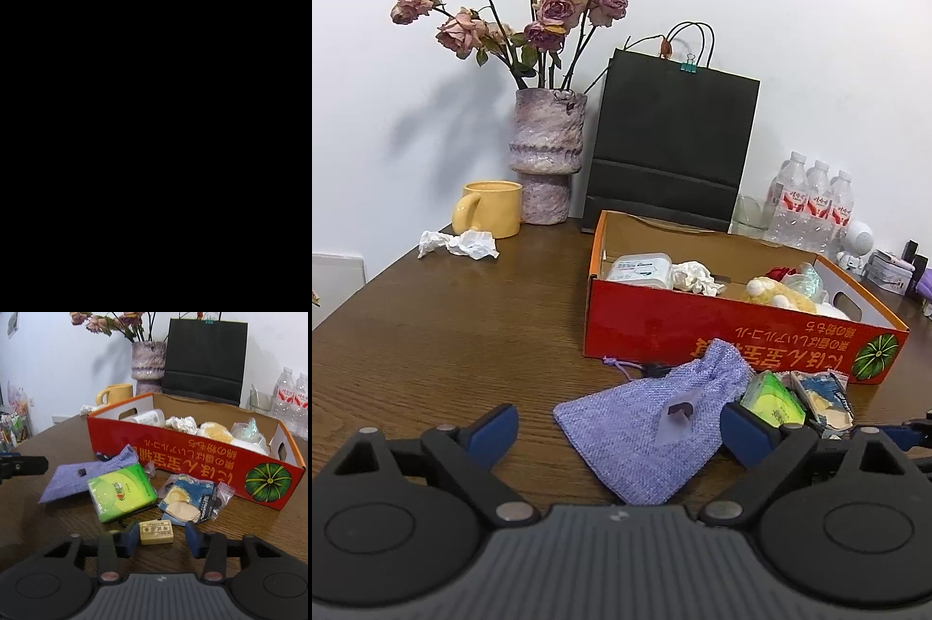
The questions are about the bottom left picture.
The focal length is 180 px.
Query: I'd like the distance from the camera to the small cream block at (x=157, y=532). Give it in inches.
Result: ~6.2 in
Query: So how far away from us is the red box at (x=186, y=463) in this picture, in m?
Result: ~0.228 m
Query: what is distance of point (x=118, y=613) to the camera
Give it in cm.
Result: ~3.5 cm
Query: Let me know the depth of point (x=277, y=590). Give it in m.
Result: ~0.036 m
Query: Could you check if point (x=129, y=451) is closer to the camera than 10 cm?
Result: no
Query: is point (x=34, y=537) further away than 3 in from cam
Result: yes
